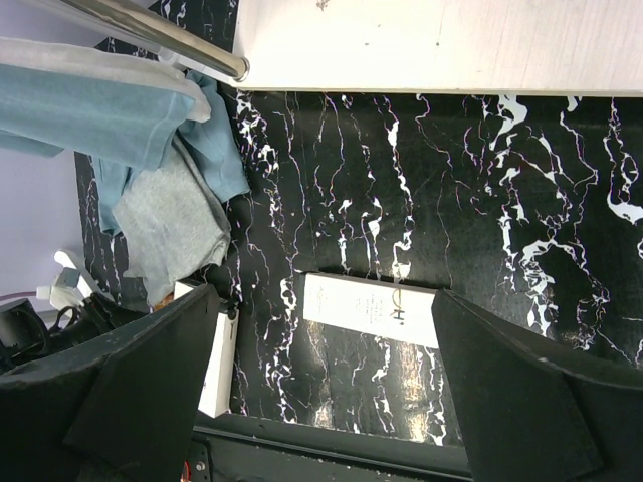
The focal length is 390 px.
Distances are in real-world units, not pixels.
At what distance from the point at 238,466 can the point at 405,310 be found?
398 millimetres

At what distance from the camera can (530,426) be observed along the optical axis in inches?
3.03

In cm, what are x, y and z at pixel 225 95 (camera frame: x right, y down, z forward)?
(-15.1, -22.6, 59.3)

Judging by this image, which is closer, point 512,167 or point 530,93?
point 530,93

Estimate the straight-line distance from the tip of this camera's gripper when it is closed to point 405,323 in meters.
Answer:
0.288

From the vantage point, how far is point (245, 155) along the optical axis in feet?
1.886

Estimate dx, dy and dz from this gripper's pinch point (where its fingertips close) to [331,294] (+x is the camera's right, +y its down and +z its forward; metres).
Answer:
(0.008, 0.038, 0.309)

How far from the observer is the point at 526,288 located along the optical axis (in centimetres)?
38.6

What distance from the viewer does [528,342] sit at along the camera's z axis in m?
0.091

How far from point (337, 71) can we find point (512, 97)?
0.180 meters

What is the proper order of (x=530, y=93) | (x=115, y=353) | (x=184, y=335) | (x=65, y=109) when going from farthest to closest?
(x=65, y=109), (x=530, y=93), (x=184, y=335), (x=115, y=353)

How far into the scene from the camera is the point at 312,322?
1.715 feet

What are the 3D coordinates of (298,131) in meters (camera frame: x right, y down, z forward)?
(-0.035, -0.152, 0.524)

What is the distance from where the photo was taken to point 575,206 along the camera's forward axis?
14.23 inches

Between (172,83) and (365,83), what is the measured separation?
0.251 meters

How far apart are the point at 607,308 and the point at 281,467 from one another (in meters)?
0.460

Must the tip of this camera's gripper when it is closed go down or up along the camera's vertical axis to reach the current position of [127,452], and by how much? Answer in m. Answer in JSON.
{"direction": "down", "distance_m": 0.025}

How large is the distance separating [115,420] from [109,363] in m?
0.012

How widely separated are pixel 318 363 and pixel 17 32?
2.503 ft

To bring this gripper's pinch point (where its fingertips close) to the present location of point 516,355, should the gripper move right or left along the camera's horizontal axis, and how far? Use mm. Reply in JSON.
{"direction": "right", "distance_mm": 43}

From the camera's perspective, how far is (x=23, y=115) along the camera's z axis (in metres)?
0.375

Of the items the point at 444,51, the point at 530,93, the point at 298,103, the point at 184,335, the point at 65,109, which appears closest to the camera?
the point at 184,335

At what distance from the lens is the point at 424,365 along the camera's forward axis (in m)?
0.444

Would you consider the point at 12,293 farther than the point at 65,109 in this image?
Yes

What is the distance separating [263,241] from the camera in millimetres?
563

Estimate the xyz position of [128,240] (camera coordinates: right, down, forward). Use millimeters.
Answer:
(-355, -9, 704)

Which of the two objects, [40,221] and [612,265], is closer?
[612,265]
